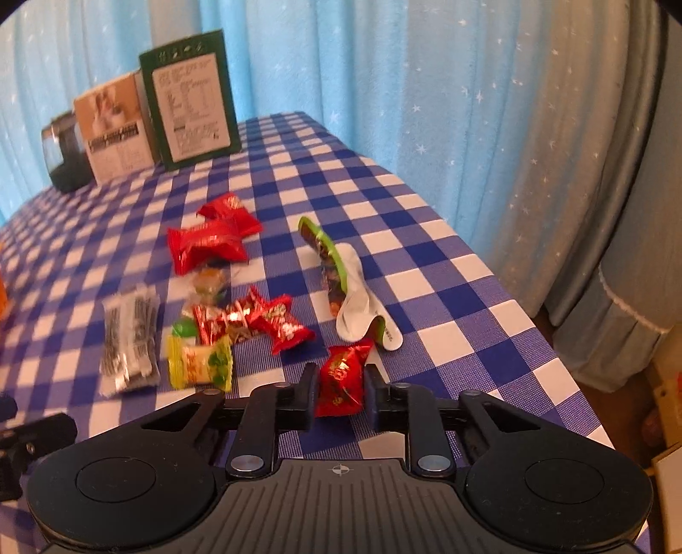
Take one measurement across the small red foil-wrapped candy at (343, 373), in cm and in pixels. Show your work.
Actual size ≈ 3.1 cm
Edges: (337, 415), (348, 345)
Size in pixels = sqrt((348 - 337)^2 + (415 - 345)^2) = 71 px
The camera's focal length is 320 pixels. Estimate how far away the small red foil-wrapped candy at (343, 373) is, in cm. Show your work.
Depth = focal length * actual size / size in pixels = 320 * 3.1 / 71 = 14.0 cm
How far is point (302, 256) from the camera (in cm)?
25.6
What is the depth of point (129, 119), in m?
0.40
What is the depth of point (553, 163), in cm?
76.3
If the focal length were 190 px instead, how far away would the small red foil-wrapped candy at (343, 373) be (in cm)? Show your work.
Depth = focal length * actual size / size in pixels = 190 * 3.1 / 71 = 8.3 cm
